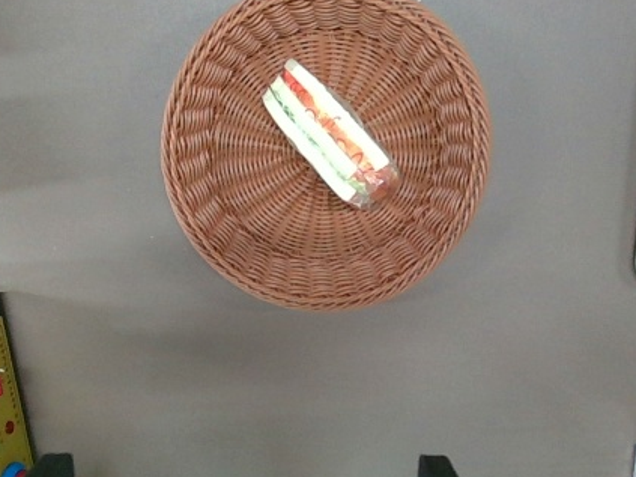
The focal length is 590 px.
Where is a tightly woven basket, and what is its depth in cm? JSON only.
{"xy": [245, 194], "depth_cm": 57.6}
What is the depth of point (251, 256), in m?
0.576
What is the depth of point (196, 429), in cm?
66.7
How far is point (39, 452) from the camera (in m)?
0.678
